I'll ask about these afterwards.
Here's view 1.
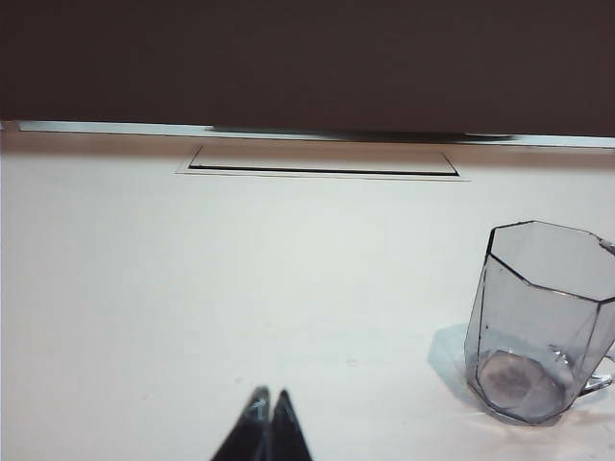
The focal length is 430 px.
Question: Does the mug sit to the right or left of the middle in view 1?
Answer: right

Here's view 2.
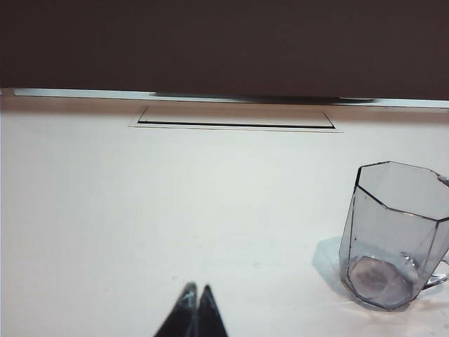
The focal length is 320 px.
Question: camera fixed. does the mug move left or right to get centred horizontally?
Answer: left

